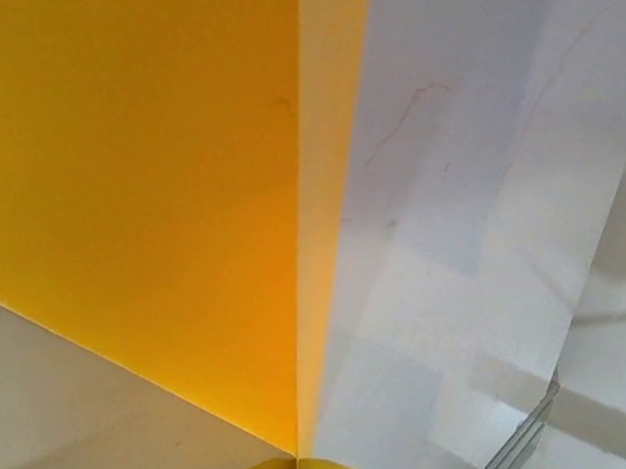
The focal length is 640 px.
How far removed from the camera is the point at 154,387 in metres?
0.13

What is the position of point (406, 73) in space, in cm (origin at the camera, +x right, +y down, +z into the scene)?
(2.5, -4.4, 17.7)

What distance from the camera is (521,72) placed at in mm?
253

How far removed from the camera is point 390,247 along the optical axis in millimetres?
205

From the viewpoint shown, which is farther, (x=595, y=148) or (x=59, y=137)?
(x=595, y=148)

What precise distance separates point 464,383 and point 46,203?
0.979 ft

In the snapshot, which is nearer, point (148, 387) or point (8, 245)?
point (8, 245)

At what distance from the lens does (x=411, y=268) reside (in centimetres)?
22.5

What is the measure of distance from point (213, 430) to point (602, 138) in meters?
0.36

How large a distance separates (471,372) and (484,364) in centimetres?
2.2

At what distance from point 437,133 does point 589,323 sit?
51.2cm

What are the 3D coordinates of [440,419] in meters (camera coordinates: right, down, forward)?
(0.065, 0.095, 0.327)

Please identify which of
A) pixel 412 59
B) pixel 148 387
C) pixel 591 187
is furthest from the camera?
pixel 591 187

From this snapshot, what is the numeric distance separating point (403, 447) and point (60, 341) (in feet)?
0.71

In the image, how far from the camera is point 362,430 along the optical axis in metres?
0.24

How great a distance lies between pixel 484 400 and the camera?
1.292 feet

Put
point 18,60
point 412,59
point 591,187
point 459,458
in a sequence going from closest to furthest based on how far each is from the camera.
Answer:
1. point 18,60
2. point 412,59
3. point 459,458
4. point 591,187

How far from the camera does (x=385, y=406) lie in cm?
25.1

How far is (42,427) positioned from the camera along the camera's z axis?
4.32 inches

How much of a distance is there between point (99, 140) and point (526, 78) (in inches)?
8.68

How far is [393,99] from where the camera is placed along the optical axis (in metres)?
0.18

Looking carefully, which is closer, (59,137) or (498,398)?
(59,137)

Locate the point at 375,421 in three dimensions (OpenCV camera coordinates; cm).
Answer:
(2.4, 7.3, 24.8)
